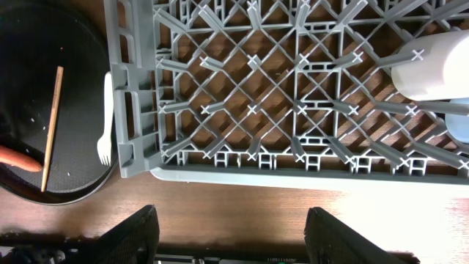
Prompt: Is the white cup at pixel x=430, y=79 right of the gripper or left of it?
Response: Right.

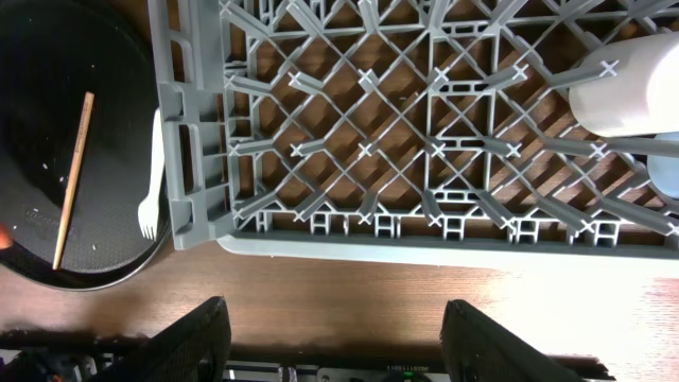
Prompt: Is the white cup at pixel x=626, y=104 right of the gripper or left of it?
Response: Right.

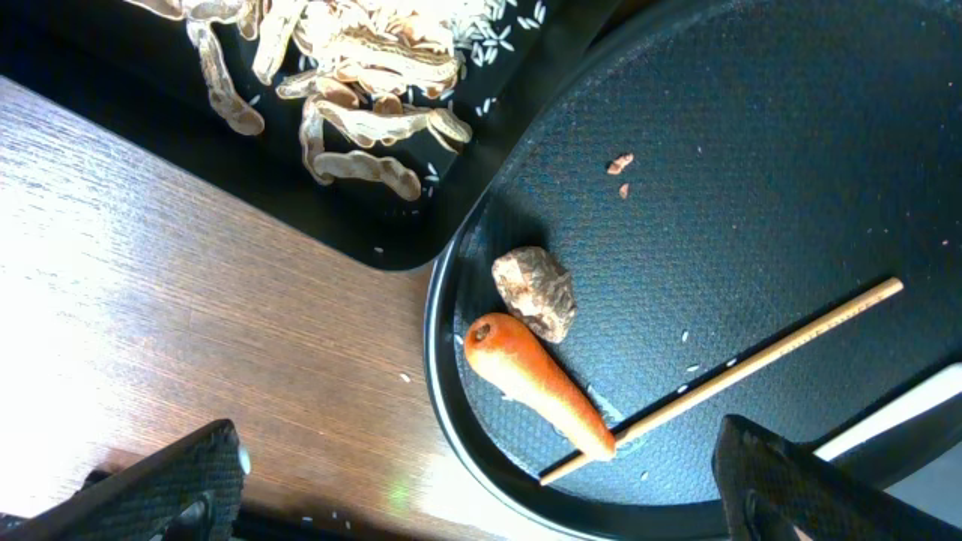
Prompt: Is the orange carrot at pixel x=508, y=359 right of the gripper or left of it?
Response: Right.

